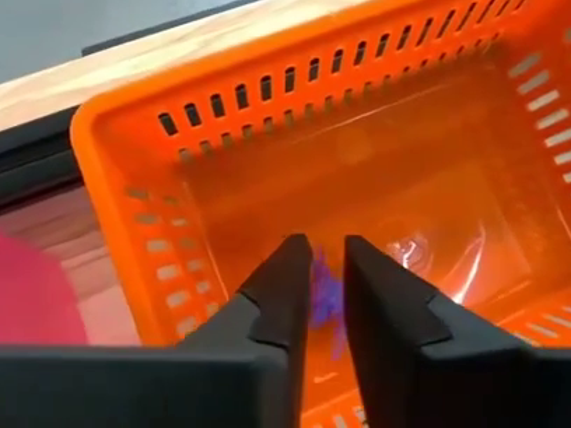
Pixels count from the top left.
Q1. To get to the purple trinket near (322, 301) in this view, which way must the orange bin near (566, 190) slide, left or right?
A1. left

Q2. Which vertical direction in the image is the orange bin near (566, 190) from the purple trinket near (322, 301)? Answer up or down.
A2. up

